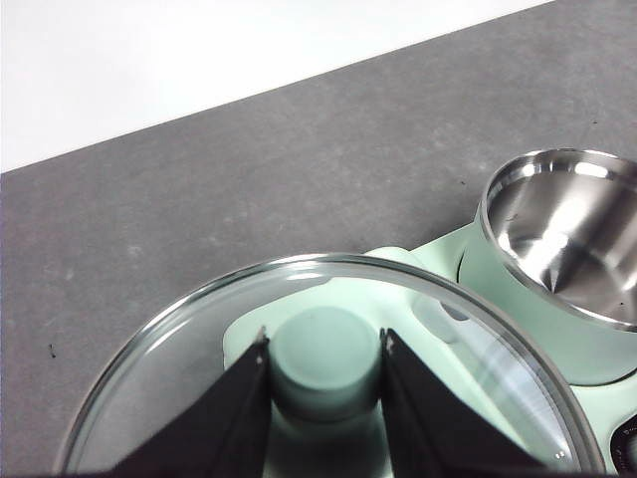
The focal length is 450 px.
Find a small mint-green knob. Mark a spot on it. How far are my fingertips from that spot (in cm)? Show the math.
Where the fingertips would meet: at (325, 330), depth ~ 13.3 cm
Small mint-green knob: at (325, 349), depth ~ 11.0 cm
Ahead = object depth - fingertip depth = 11.0 - 13.3 = -2.3 cm
Right of the fingertips ~ 0.0 cm
Down from the fingertips ~ 0.0 cm
Distance = sqrt(ahead**2 + right**2 + down**2) = sqrt((-2.3)**2 + 0.0**2 + 0.0**2) = 2.3 cm
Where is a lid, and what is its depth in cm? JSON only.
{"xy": [465, 341], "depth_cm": 17.4}
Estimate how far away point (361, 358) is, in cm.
10.8
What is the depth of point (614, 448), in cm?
29.3
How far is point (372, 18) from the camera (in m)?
0.659
